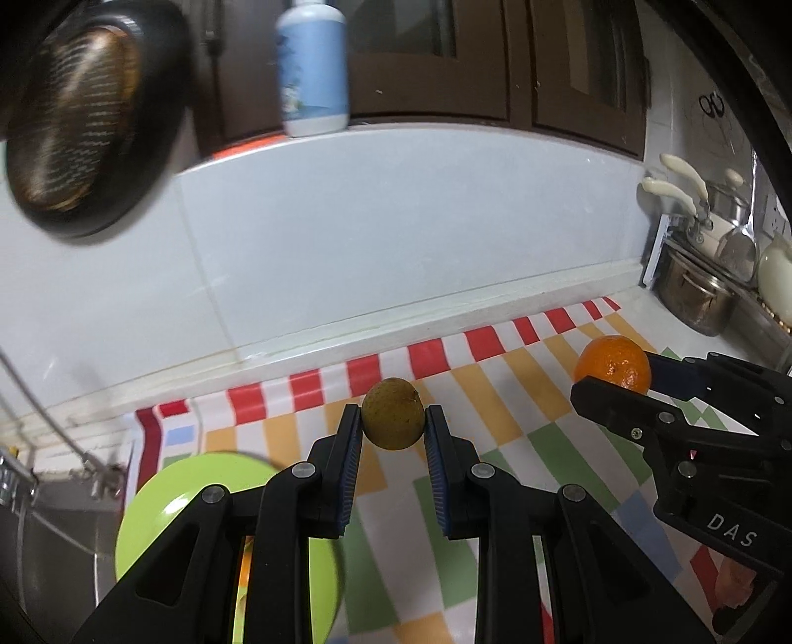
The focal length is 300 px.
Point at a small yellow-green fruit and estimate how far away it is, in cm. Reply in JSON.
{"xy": [393, 420], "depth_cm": 10.7}
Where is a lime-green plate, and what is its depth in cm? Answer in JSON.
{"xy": [164, 510], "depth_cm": 19.1}
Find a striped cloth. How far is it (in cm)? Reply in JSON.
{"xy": [495, 411], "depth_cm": 29.1}
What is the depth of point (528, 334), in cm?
37.5
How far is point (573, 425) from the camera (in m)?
0.265
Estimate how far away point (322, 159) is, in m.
0.218
